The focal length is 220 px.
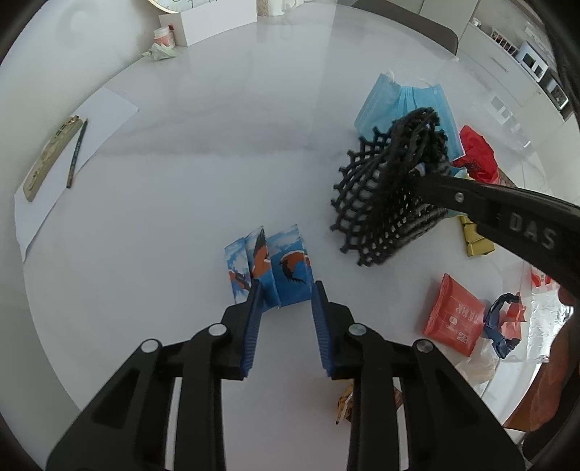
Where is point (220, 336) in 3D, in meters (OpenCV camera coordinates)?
(-0.025, 0.036, 0.073)

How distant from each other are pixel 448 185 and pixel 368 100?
0.417 ft

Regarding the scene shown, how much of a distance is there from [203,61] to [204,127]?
7.10 inches

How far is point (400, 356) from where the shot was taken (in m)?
0.063

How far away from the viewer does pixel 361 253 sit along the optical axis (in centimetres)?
16.2

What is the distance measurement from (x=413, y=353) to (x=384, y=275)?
0.112 metres

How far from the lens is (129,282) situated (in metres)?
0.150

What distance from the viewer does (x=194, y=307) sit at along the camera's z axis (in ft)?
0.491

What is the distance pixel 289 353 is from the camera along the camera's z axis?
14.4 centimetres

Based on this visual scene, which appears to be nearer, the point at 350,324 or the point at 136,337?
the point at 350,324

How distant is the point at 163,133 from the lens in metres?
0.201

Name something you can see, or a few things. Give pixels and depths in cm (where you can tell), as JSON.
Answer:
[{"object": "pencil", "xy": [75, 152]}, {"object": "red snack packet", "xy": [452, 319], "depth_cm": 14.4}, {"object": "net", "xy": [388, 195]}]

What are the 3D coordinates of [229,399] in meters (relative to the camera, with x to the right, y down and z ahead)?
(-0.043, 0.121, 0.129)

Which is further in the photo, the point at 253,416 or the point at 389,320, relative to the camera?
the point at 389,320

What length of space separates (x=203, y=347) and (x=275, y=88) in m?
0.279

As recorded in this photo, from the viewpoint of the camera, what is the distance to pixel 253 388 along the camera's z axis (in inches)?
5.24

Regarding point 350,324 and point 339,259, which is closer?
point 350,324

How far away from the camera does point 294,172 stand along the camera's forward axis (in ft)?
0.628
